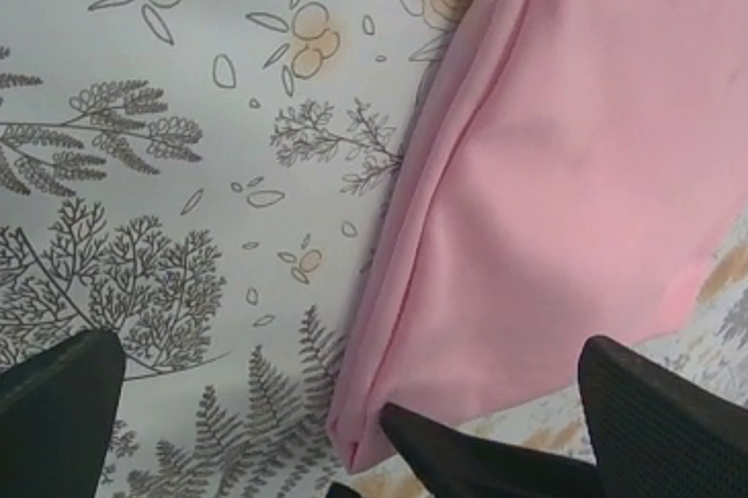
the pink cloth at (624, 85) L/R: right
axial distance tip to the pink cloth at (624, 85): 10.9 cm
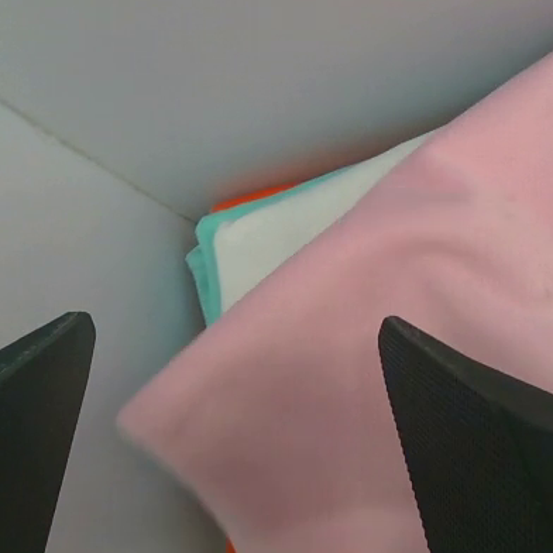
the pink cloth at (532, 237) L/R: right
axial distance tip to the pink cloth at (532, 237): 5.3 cm
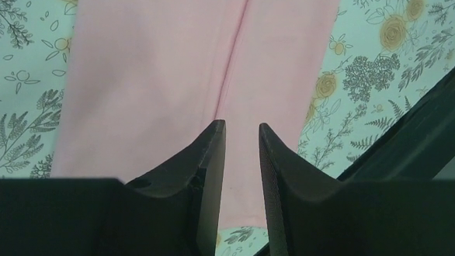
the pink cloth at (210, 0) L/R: left
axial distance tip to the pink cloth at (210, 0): 15.0 cm
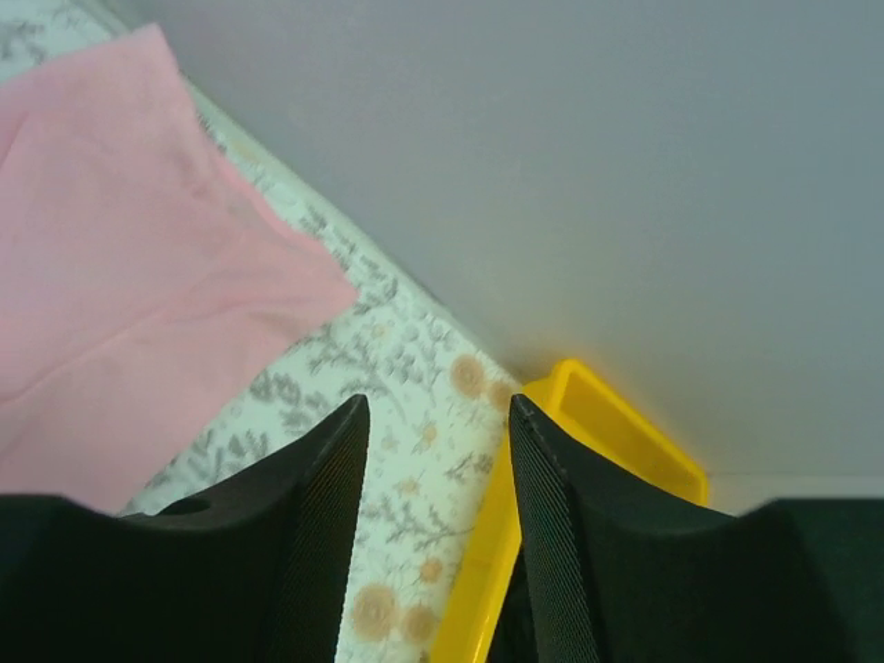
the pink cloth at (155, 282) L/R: left
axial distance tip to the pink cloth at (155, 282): 16.5 cm
